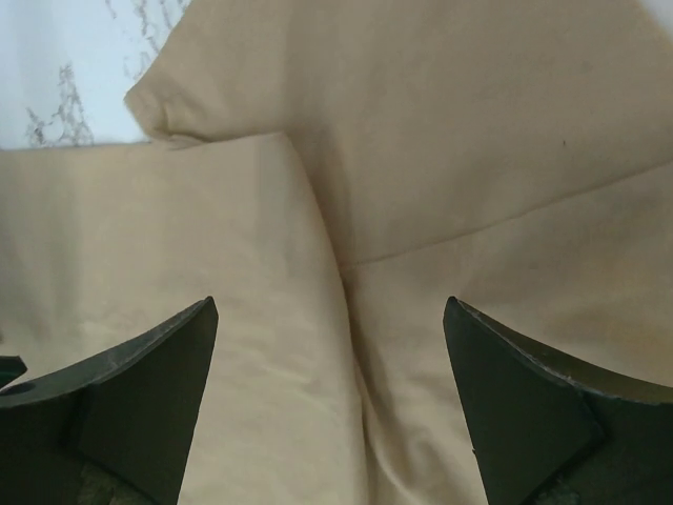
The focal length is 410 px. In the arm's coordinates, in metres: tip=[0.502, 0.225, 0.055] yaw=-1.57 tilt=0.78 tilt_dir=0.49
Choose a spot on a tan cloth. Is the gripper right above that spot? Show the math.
Tan cloth: pixel (482, 142)
Going straight down, the gripper lands at: (368, 283)
Error right in the image ~ 0.046 m
Error up in the image ~ 0.060 m
Image right, in the arm's axes = (cos(yaw), sin(yaw)) = (cos(-1.57), sin(-1.57)) = (0.001, -1.000)
Image up, in the arm's axes = (-sin(yaw), cos(yaw)) = (1.000, 0.001)
Move = error right * image right + error up * image up = 0.046 * (0.001, -1.000) + 0.060 * (1.000, 0.001) = (0.060, -0.046) m
Target = tip + move = (0.502, 0.225) + (0.060, -0.046) = (0.562, 0.179) m
Distance to move = sqrt(0.060**2 + (-0.046)**2) = 0.076 m
Lined up (within 0.02 m)? 0.076 >= 0.02, so no
